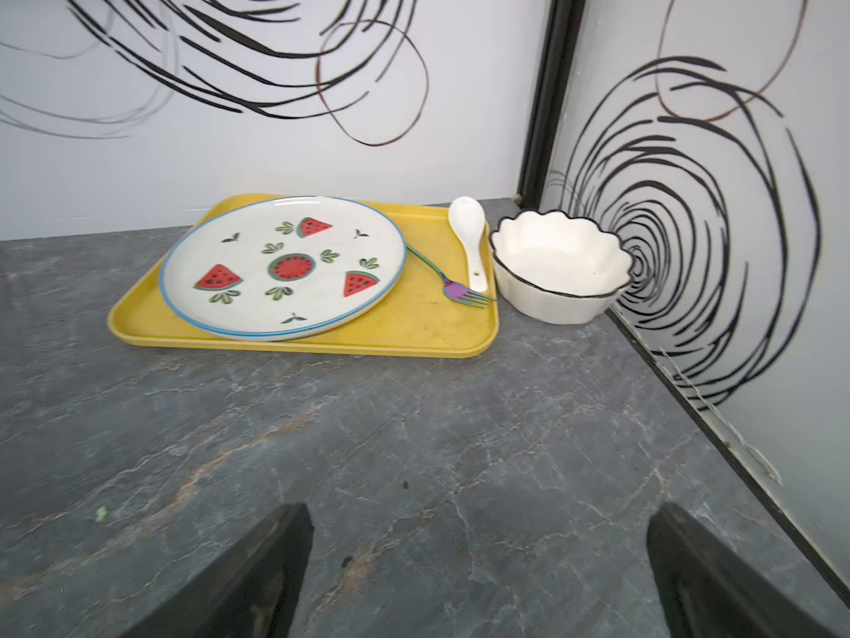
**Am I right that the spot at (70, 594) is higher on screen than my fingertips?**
no

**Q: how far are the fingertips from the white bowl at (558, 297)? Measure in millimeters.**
225 mm

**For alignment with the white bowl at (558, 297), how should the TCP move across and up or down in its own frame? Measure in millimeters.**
65 mm right and 32 mm down

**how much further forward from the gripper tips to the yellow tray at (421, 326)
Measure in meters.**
0.212 m

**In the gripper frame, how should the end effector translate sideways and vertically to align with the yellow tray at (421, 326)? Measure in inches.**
2.0 in left and 2.3 in down

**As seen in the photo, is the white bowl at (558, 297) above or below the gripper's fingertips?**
above

